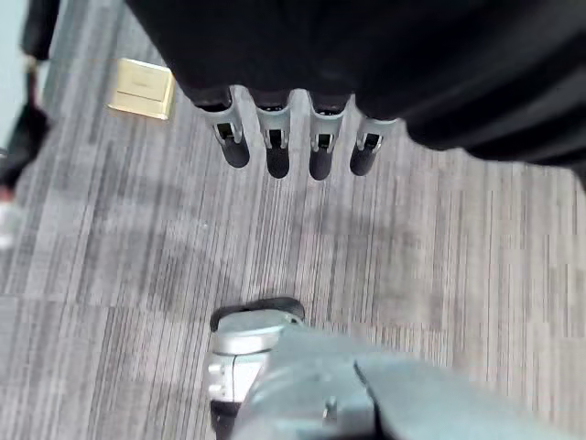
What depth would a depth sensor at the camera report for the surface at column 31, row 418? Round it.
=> The camera is 49 centimeters from the surface at column 31, row 418.
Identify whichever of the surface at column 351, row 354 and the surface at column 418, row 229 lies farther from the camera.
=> The surface at column 418, row 229 is further away.
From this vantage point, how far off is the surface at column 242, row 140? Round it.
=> Maybe 15 centimeters.
